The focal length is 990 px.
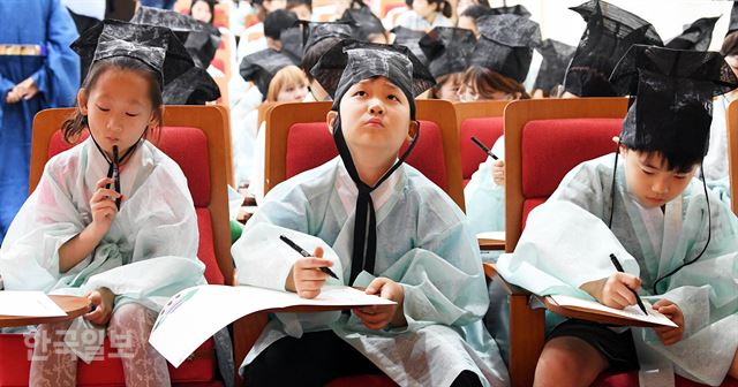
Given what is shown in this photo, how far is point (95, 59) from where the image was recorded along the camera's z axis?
2.31 m

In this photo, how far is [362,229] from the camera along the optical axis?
2311mm

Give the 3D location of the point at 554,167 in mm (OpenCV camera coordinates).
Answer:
(487, -68, 2613)

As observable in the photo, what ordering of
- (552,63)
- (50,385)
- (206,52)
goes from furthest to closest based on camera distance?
(552,63) → (206,52) → (50,385)

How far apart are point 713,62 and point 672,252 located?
0.45 m

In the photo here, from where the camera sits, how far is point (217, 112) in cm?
262

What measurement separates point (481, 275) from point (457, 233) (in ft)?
0.38

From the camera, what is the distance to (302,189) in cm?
235

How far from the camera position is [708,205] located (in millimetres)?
2344

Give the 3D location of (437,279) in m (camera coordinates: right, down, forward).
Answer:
(0.16, 0.20, 2.26)

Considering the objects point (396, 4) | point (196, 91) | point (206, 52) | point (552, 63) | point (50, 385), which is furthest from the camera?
point (396, 4)

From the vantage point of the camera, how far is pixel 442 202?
237 centimetres

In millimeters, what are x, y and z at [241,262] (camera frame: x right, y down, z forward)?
(-281, 151, 2188)

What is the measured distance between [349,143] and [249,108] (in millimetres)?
3888

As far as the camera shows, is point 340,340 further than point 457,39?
No

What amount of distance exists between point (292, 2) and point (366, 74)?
441cm

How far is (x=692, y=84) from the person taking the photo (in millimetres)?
2182

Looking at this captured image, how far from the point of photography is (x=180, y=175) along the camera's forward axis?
242 cm

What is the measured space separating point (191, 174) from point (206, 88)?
1.62ft

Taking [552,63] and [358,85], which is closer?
[358,85]

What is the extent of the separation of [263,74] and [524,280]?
4.01 metres

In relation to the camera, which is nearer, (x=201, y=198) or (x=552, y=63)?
(x=201, y=198)

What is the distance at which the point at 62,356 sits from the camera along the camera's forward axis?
203 centimetres
